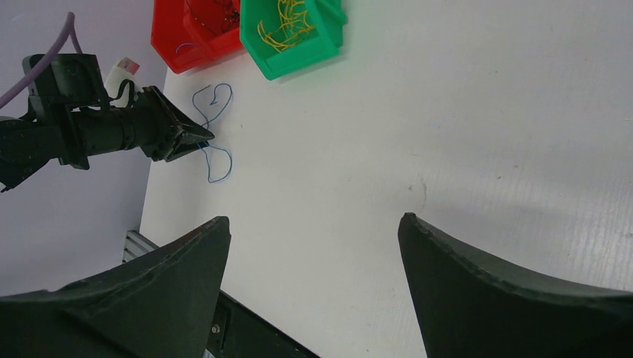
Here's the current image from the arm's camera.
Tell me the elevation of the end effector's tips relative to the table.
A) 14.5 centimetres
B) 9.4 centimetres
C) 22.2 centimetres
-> C
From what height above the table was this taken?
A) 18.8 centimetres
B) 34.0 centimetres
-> B
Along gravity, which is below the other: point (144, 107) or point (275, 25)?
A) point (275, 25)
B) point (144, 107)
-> A
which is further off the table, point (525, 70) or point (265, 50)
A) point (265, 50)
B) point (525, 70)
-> A
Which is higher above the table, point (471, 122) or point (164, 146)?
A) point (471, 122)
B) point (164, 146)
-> B
